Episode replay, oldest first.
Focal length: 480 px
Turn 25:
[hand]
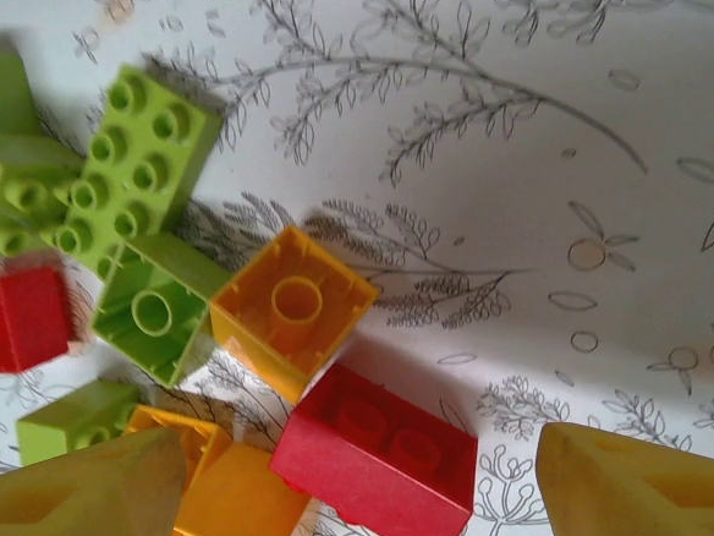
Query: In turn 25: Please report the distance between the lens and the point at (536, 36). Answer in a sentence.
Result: The point at (536, 36) sits about 11.3 cm away.
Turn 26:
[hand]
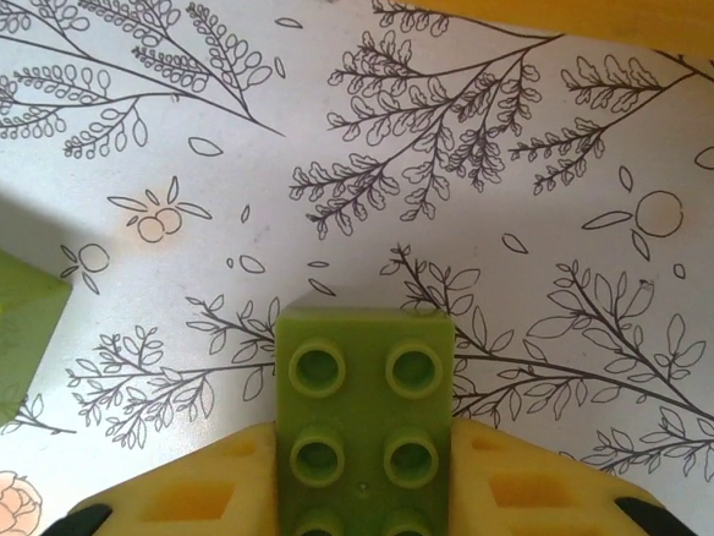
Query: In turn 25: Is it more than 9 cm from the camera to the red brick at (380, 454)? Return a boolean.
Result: true
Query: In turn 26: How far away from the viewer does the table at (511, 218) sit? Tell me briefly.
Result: Depth: 9.0 cm.
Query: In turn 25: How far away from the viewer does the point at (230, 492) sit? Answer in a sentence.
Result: Its depth is about 13.3 cm.
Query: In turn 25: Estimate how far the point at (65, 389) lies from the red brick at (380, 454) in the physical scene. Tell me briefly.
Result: 13.2 cm or so.
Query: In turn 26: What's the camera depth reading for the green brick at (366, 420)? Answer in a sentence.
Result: That's 8.2 cm.
